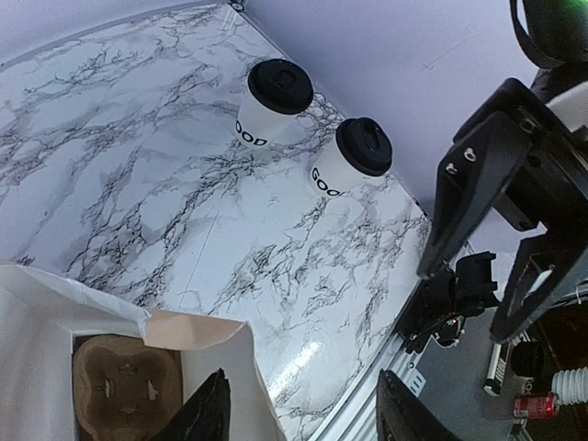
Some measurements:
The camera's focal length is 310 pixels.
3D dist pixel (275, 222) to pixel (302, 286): 3.7 inches
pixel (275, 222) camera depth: 16.7 inches
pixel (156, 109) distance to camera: 15.6 inches
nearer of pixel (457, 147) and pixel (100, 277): pixel (457, 147)
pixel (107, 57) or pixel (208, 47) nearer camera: pixel (107, 57)
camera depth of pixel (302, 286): 16.1 inches
